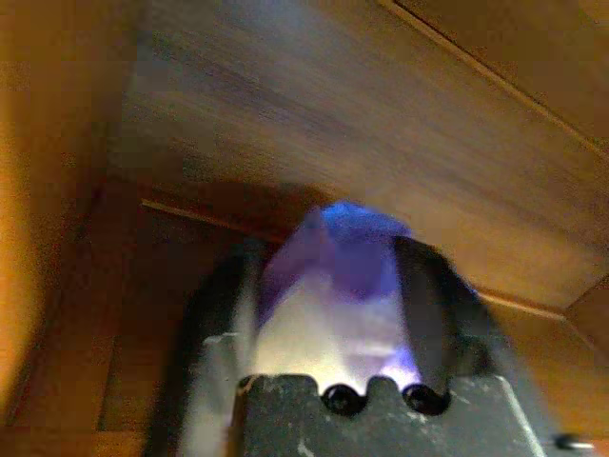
Looking through the camera, the spot at pixel (x=443, y=143) is about 22.6 cm away.
Looking through the camera, the spot at pixel (x=407, y=131) is about 21.4 cm away.
Looking through the camera, the spot at pixel (x=259, y=420) is about 6.0 cm away.
Looking through the camera, the spot at pixel (x=35, y=87) is about 6.8 cm away.
Looking through the camera, the spot at pixel (x=295, y=193) is about 22.1 cm away.
Looking through the camera, the spot at pixel (x=85, y=297) is about 12.7 cm away.
The real-world distance between the spot at pixel (x=85, y=297) and the spot at pixel (x=124, y=257) is approximately 2.6 cm.
